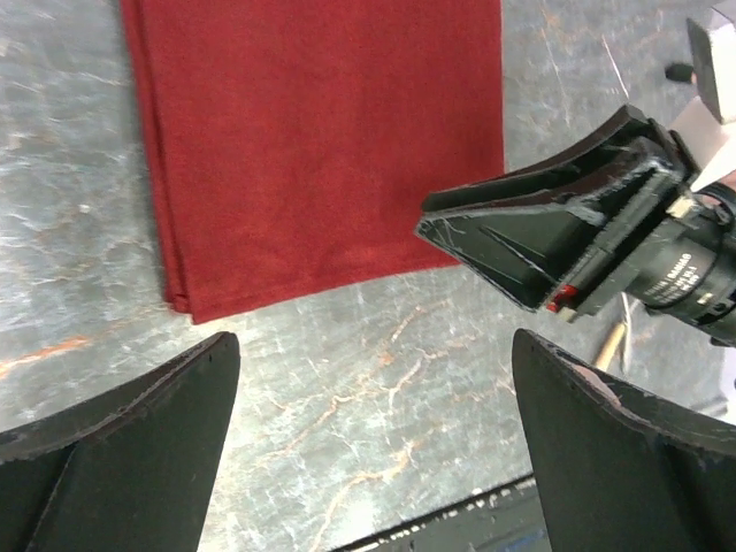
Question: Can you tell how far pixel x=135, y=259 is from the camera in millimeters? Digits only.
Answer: 253

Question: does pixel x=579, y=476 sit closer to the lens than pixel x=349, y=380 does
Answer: Yes

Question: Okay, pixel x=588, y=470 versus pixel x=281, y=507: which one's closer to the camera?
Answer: pixel x=588, y=470

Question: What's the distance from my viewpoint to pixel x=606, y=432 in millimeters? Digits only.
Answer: 85

